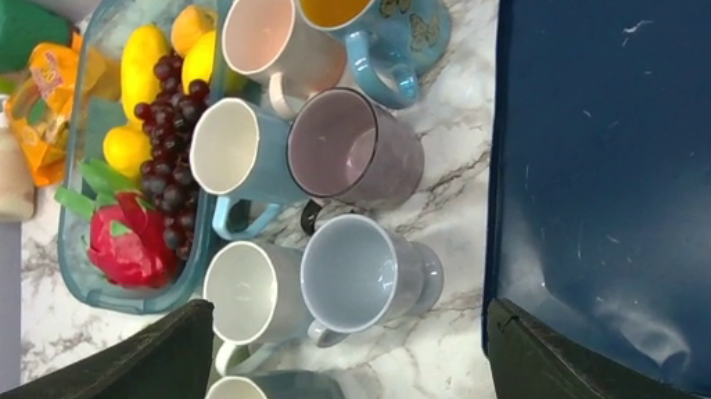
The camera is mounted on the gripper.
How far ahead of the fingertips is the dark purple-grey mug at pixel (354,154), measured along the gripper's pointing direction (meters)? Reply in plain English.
Measured along the approach axis, the fingertips are short of the dark purple-grey mug at pixel (354,154) by 0.311 m.
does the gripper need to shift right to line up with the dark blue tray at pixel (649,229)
yes
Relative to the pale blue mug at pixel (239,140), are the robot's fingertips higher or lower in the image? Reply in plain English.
The robot's fingertips are lower in the image.
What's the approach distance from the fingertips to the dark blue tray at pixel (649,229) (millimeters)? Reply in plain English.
The axial distance from the jaws to the dark blue tray at pixel (649,229) is 167 mm.
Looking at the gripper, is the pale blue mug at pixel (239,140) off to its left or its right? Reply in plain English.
Compared with the jaws, the pale blue mug at pixel (239,140) is off to the left.
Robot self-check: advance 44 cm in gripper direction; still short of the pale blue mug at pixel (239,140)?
no
